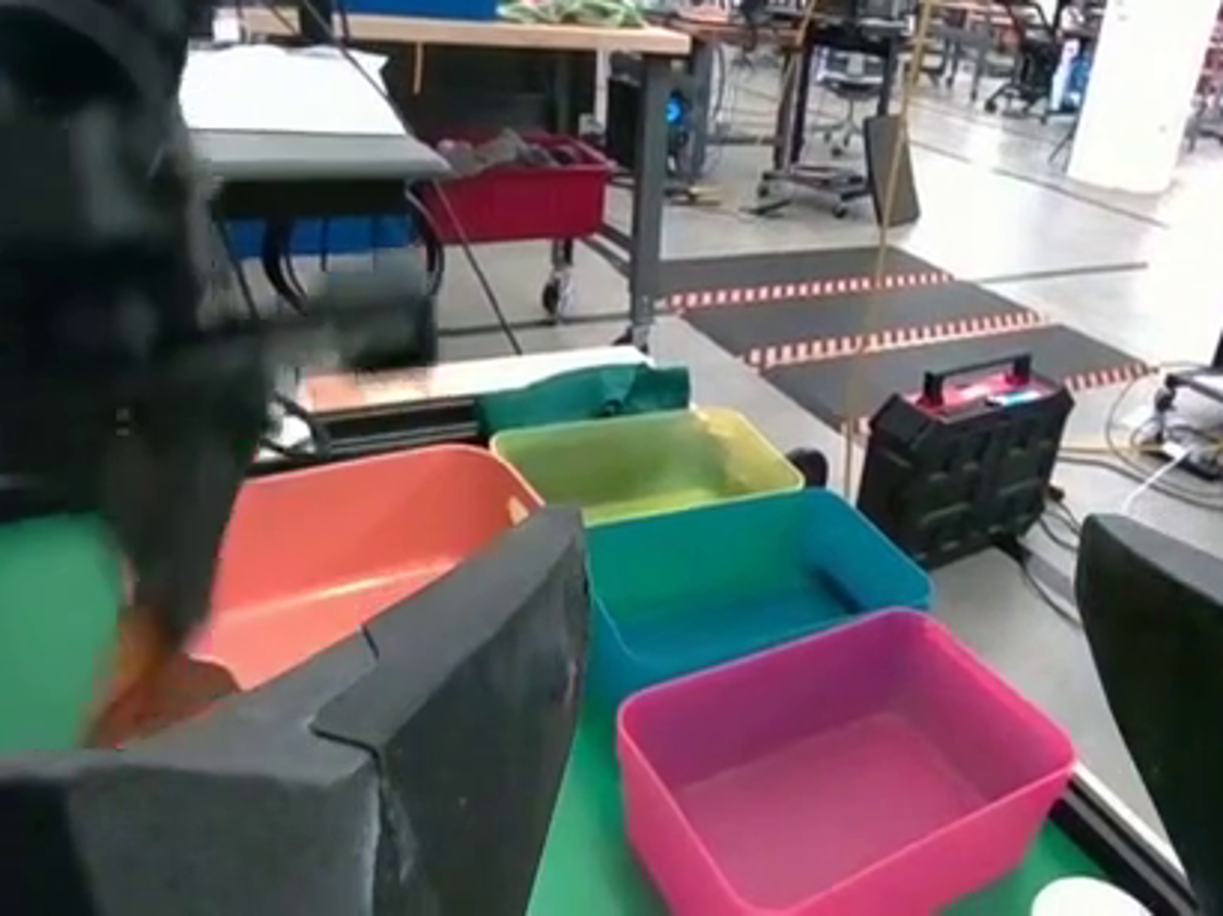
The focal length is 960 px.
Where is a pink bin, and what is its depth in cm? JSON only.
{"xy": [845, 771], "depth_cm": 51.1}
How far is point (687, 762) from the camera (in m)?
0.482
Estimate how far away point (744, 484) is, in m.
0.732
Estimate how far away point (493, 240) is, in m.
3.073
